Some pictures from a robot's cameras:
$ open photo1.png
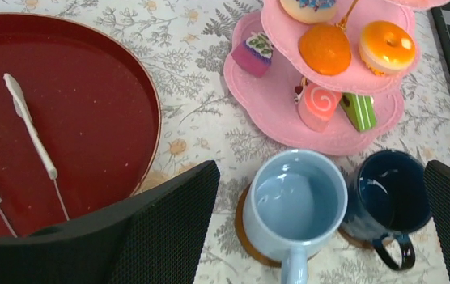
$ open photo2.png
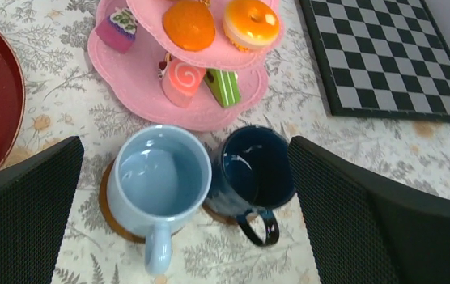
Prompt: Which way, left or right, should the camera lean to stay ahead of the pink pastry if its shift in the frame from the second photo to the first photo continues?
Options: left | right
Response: right

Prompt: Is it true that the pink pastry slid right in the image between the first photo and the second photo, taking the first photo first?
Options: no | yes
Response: no

